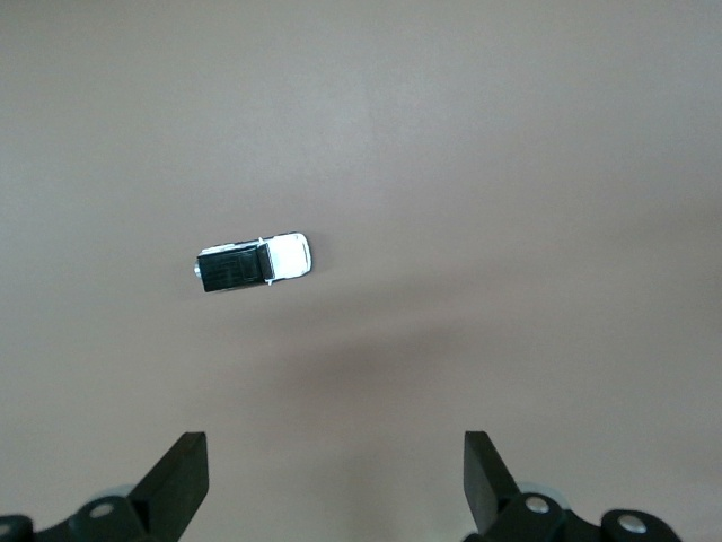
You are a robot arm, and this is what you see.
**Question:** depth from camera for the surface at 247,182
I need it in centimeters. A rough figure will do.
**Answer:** Around 52 cm

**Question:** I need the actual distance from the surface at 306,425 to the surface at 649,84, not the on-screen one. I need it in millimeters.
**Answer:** Around 594 mm

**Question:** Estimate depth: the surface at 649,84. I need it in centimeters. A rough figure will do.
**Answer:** Around 50 cm

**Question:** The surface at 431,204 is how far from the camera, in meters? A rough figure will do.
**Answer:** Around 0.53 m

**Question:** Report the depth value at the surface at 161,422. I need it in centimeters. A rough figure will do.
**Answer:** Around 58 cm

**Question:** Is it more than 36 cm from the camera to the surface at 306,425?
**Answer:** Yep

